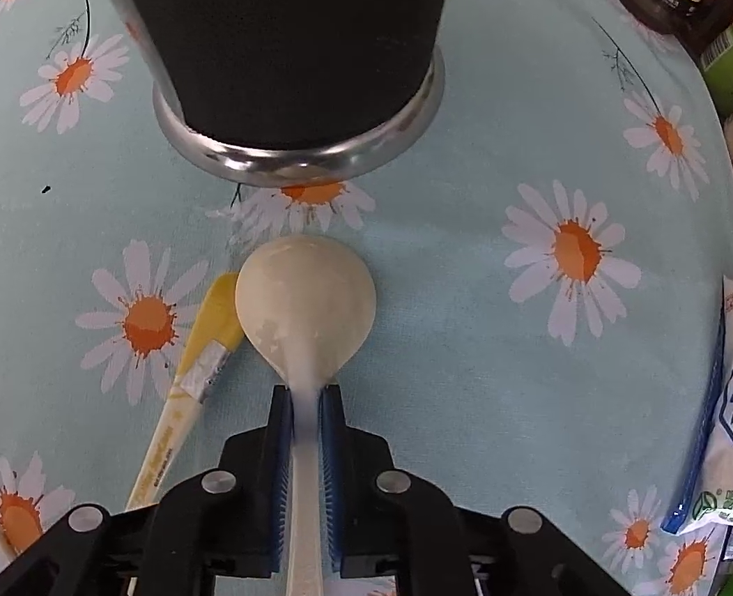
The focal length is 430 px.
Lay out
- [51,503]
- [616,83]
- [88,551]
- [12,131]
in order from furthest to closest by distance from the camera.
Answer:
[616,83]
[12,131]
[51,503]
[88,551]

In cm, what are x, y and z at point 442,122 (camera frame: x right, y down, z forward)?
(3.1, -6.7, 15.3)

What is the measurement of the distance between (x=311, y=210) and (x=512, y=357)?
0.275ft

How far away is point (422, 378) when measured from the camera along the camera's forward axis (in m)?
0.134

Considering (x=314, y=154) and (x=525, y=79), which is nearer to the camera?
(x=314, y=154)

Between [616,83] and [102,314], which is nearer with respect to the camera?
[102,314]

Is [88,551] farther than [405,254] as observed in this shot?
No

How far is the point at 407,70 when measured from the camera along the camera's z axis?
119mm

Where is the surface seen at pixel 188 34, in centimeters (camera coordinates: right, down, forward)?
(-4.1, -6.5, 8.3)

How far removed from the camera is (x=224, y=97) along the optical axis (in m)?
0.109

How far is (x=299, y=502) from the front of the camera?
11.0cm

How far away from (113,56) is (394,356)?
182mm

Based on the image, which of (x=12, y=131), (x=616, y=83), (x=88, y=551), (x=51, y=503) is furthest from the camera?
(x=616, y=83)

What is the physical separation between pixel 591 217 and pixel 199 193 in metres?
0.149

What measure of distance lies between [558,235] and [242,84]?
4.68 inches

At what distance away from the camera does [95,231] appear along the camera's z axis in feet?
0.443

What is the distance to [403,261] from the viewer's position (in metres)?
0.141

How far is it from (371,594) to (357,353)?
0.083 metres

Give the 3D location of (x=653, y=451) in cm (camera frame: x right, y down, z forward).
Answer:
(11.7, 6.0, 13.5)

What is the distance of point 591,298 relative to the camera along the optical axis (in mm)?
144

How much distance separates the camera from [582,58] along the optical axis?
6.61 inches

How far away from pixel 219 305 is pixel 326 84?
7.3cm

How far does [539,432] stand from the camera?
13.4 cm
